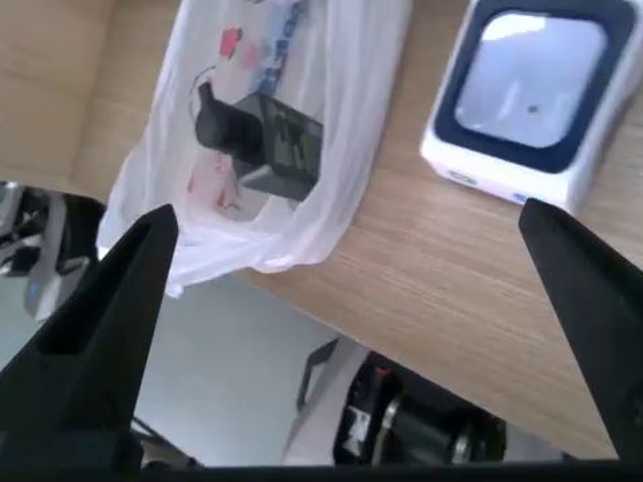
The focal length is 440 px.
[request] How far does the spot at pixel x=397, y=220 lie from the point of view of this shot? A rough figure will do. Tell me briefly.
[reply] Approximately 36 centimetres.
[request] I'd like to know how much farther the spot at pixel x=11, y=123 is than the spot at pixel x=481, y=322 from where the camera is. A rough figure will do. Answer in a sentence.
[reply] The spot at pixel x=11, y=123 is farther by 24 centimetres.
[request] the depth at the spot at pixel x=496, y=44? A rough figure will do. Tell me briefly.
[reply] 28 centimetres.
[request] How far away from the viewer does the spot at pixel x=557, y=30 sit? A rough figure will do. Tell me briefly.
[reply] About 26 centimetres from the camera.
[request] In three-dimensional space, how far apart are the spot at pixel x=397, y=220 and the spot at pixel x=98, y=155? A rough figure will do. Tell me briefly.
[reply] About 46 centimetres apart.
